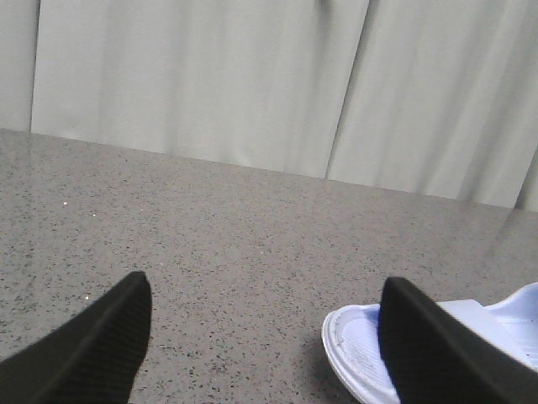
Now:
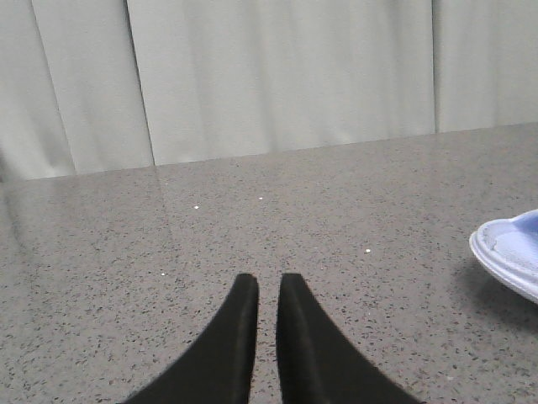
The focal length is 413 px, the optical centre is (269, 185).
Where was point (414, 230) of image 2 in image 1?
[280, 286]
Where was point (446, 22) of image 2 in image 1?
[361, 83]
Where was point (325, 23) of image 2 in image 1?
[255, 45]
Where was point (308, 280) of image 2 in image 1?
[164, 327]
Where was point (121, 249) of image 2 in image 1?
out of view
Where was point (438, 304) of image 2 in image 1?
[281, 378]
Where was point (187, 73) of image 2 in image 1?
[95, 46]
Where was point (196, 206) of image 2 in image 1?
[65, 202]
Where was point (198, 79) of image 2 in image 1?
[107, 56]
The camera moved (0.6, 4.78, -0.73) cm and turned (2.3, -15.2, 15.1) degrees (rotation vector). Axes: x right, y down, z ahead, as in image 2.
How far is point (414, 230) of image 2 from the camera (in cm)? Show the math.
Match in image 1: (280, 286)
Lens distortion: small
Corrected for the turn = (280, 286) rotated by (-2.3, 15.2, -15.1) degrees = (423, 288)
Shift in y = 288 - 230 = 58 px
Pixels from centre = 288 - 185 = 103 px
Depth = (focal length * move down - pixels from centre * move ahead) / shift = (413 * 4.78 - 103 * (-0.73)) / 58 = (1974.14 - (-75.19)) / 58 = 2049.33 / 58 = 35.3 cm
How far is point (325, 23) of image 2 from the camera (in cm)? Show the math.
Match in image 1: (255, 45)
Lens distortion: small
Corrected for the turn = (255, 45) rotated by (-2.3, 15.2, -15.1) degrees = (330, 55)
Shift in y = 55 - 23 = 32 px
Pixels from centre = 55 - 185 = -130 px
Depth = (focal length * move down - pixels from centre * move ahead) / shift = (413 * 4.78 - (-130) * (-0.73)) / 32 = (1974.14 - 94.9) / 32 = 1879.24 / 32 = 58.7 cm
